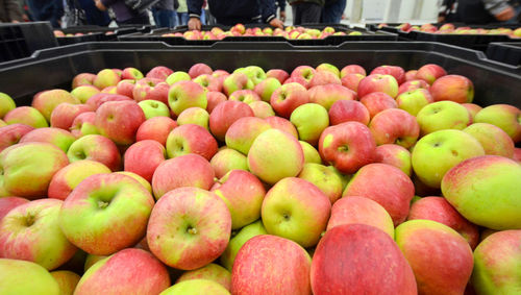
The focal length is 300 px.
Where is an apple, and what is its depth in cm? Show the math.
Position in the image: (106, 214)
Opposite edges: (63, 230), (151, 195)
Apparent span = √((151 − 63)² + (230 − 195)²) = 95 px
Physical span ≈ 7.8 cm
Distance = focal length × physical span / apparent span = 300 × 7.8 / 95 = 24.6 cm
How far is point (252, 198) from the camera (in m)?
0.287
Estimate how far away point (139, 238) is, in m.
0.260
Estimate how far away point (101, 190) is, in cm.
25.7
